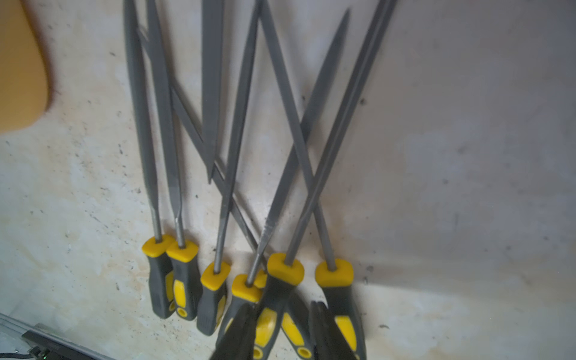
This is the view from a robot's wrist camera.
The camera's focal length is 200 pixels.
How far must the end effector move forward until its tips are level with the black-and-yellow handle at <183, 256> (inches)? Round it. About 1 in along the axis.
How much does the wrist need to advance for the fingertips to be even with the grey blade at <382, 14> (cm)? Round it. 1 cm from the fingertips.
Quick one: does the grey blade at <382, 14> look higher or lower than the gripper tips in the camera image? In the camera image, the grey blade at <382, 14> appears higher than the gripper tips.
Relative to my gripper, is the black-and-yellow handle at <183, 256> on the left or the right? From what I can see, left.
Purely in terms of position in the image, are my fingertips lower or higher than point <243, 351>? In the image, the fingertips appear higher than point <243, 351>.
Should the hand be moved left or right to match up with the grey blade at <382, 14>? Right, as far as I can tell.
